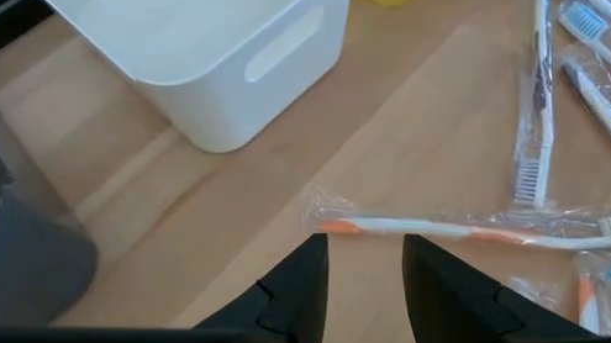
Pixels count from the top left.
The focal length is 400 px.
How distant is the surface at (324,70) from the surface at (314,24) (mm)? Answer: Roughly 50 mm
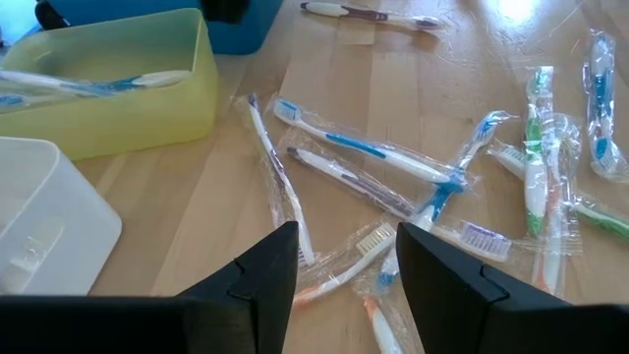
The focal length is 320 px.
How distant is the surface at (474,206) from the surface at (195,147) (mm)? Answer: Roughly 244 mm
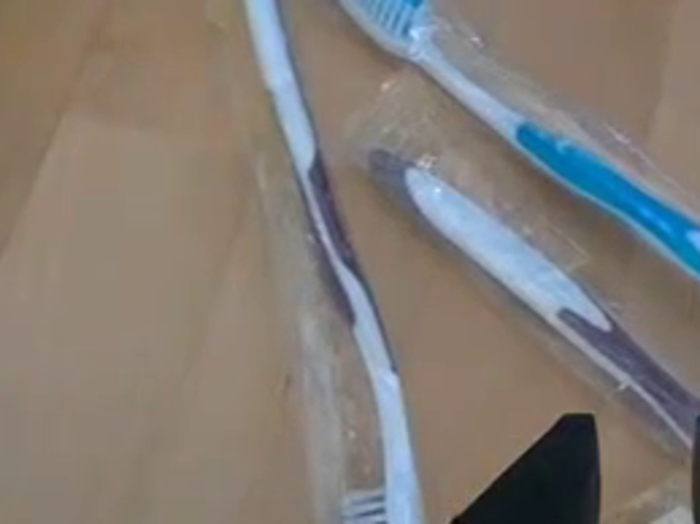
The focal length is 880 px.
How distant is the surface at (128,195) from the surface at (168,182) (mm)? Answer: Roughly 9 mm
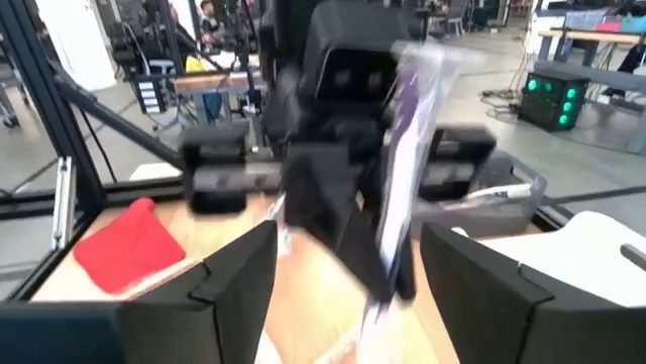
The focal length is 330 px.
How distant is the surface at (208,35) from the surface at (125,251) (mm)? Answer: Roughly 2117 mm
